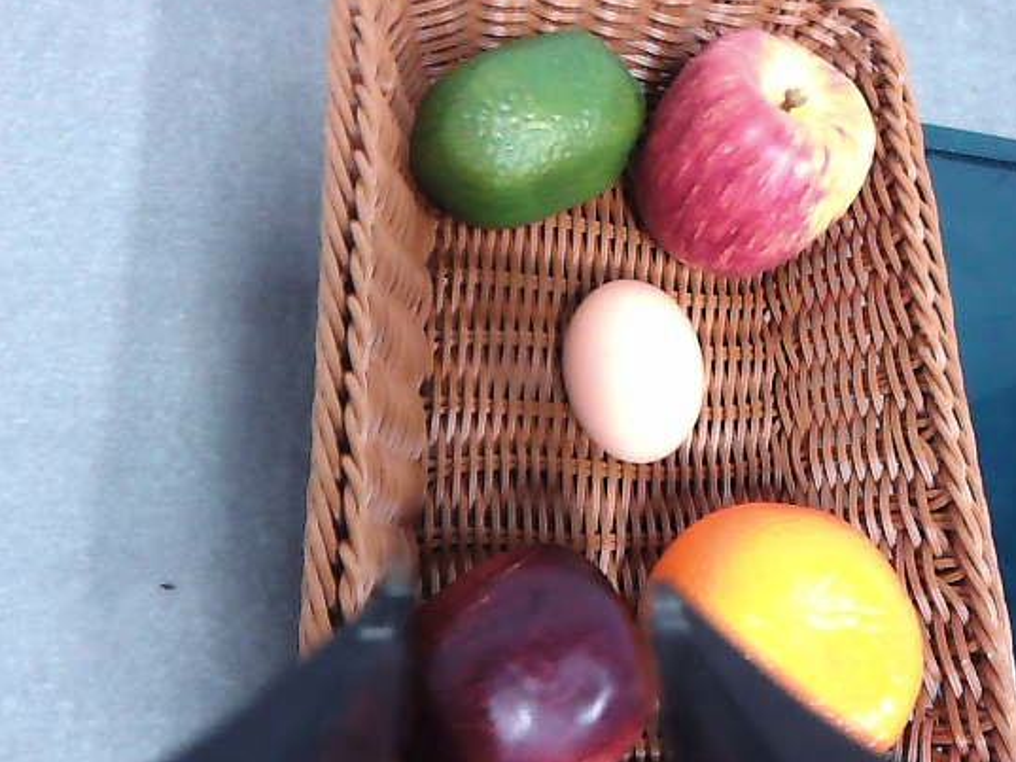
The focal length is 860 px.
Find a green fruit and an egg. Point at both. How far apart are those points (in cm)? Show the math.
Green fruit: at (526, 123), depth ≈ 25.3 cm
Egg: at (636, 371), depth ≈ 25.7 cm
Offset across the image ≈ 8.0 cm
Depth offset = 25.7 − 25.3 = 0.4 cm
Distance = √(offset across the image² + depth offset²) = √(8.0² + 0.4²) = 8.0 cm
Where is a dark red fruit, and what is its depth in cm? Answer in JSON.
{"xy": [532, 675], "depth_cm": 20.2}
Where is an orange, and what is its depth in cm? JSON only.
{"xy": [791, 615], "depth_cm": 22.5}
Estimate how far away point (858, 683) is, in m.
0.22
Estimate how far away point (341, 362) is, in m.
0.22
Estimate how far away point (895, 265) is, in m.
0.29
